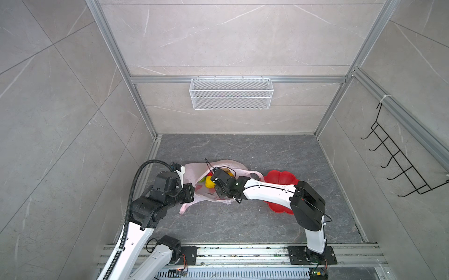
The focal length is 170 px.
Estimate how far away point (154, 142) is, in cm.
125.3
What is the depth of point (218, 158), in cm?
110.0
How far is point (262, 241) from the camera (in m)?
0.792
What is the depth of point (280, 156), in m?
1.111
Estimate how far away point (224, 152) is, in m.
1.130
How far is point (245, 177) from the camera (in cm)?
64.9
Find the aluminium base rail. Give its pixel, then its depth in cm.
(186, 258), 74.1 cm
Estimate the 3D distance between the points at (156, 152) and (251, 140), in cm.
64.9
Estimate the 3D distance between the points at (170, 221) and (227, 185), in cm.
40.4
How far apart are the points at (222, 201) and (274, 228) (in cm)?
30.6
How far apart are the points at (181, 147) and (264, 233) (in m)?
0.728
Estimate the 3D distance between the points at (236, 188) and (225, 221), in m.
0.313
